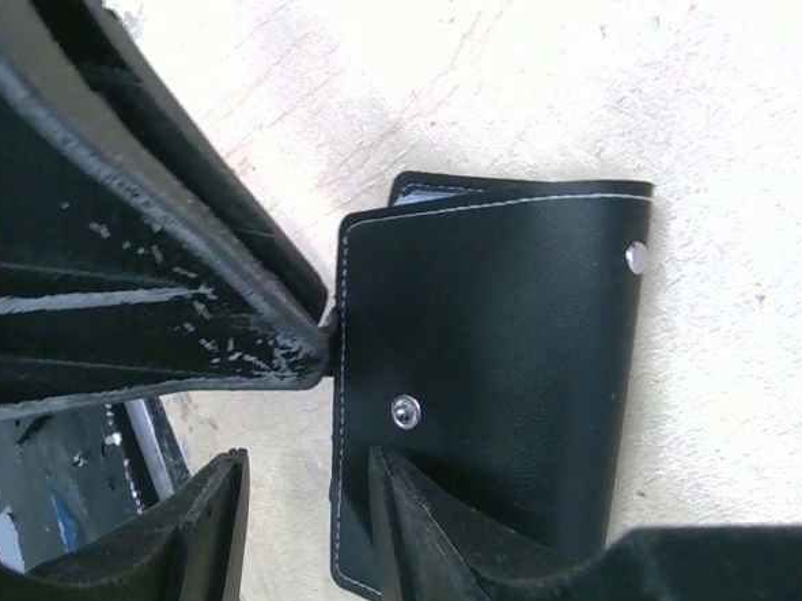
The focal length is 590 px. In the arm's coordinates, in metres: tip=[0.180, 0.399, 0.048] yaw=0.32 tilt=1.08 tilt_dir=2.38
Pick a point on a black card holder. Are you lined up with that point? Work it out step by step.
Black card holder: at (488, 279)
Spot straight below the gripper: (354, 434)
Error right in the image: about 0.041 m
Error up in the image: about 0.038 m
Image right, in the arm's axes = (cos(yaw), sin(yaw)) = (cos(0.32), sin(0.32)) = (0.949, 0.315)
Image up, in the arm's axes = (-sin(yaw), cos(yaw)) = (-0.315, 0.949)
Move = error right * image right + error up * image up = 0.041 * (0.949, 0.315) + 0.038 * (-0.315, 0.949) = (0.027, 0.049) m
New position = tip + move = (0.180, 0.399) + (0.027, 0.049) = (0.207, 0.448) m
Distance to move = sqrt(0.027^2 + 0.049^2) = 0.056 m
Lined up (within 0.02 m)? 0.056 >= 0.02, so no
